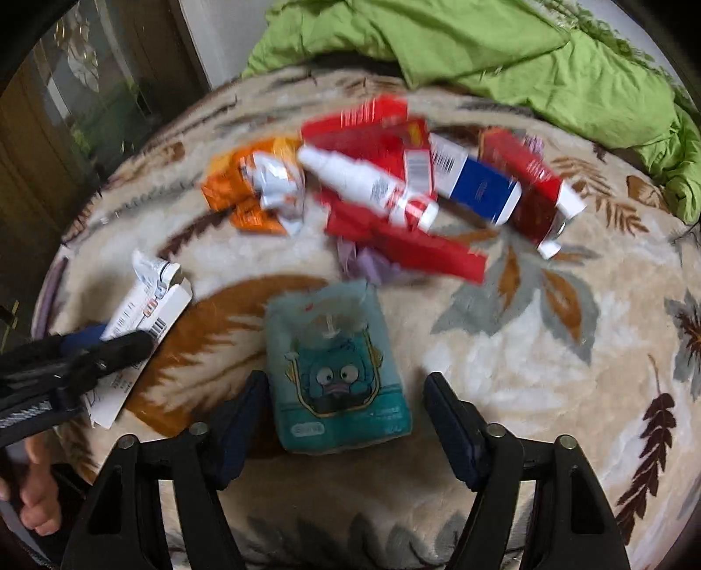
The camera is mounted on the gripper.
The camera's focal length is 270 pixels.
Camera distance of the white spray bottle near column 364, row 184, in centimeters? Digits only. 15.0
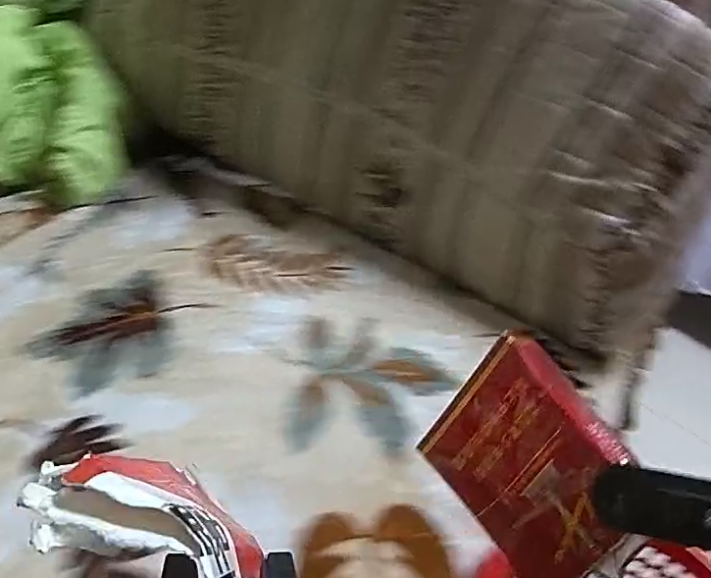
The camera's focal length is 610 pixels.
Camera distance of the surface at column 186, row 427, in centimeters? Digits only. 33.7
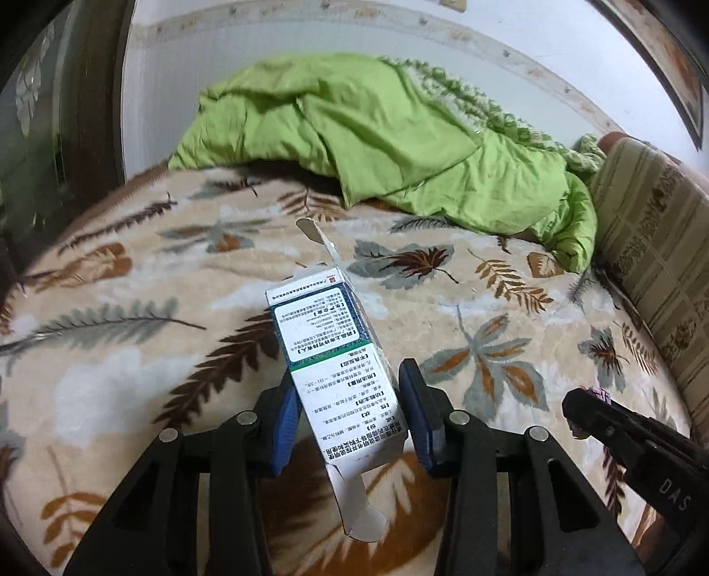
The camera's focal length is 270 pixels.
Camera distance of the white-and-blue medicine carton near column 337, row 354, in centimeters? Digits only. 10.8
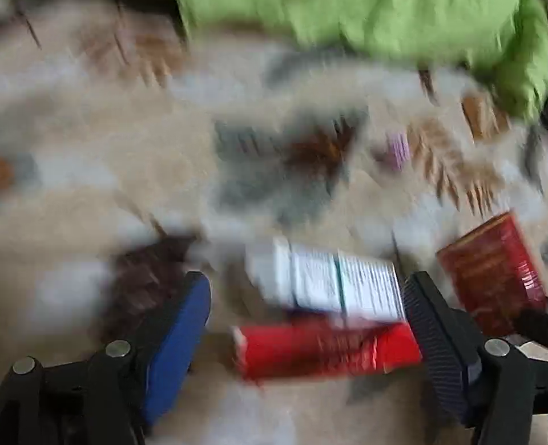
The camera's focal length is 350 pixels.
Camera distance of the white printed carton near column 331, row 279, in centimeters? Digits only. 17.5
